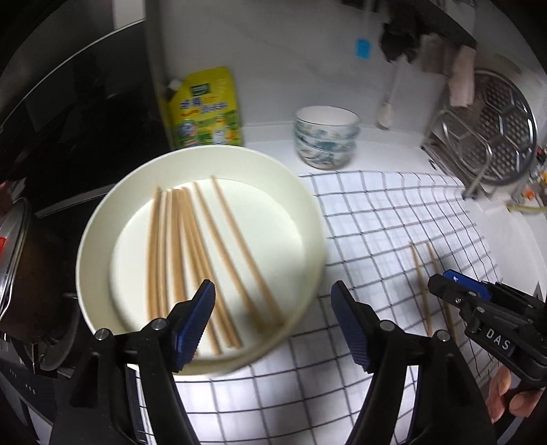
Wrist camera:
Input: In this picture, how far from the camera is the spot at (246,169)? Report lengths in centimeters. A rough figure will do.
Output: around 29 cm
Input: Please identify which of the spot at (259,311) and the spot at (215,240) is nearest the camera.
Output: the spot at (259,311)
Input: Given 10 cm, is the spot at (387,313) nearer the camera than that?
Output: no
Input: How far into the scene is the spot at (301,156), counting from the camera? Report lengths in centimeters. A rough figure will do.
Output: around 40 cm
